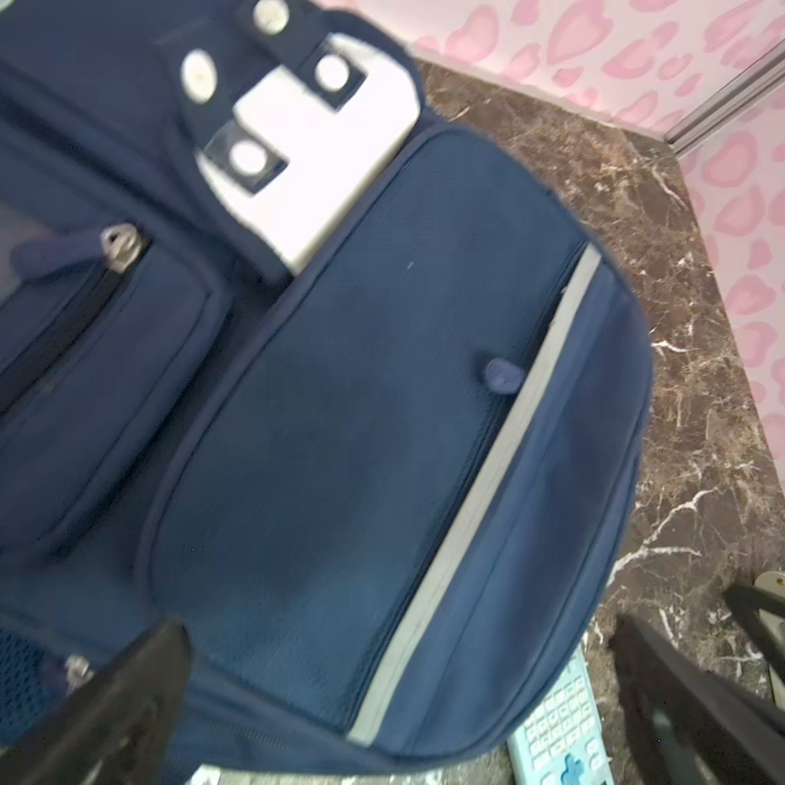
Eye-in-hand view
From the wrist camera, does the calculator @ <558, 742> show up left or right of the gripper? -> right
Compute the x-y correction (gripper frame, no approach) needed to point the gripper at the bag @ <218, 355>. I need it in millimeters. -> 67 mm to the left, 23 mm up
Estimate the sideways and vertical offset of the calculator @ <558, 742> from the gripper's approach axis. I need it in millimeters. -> 119 mm to the right, 264 mm down
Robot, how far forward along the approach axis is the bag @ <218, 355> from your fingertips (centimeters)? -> 10 cm
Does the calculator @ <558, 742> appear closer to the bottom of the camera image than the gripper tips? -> yes
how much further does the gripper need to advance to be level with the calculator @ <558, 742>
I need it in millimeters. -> 113 mm
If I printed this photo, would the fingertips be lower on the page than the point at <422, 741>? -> no
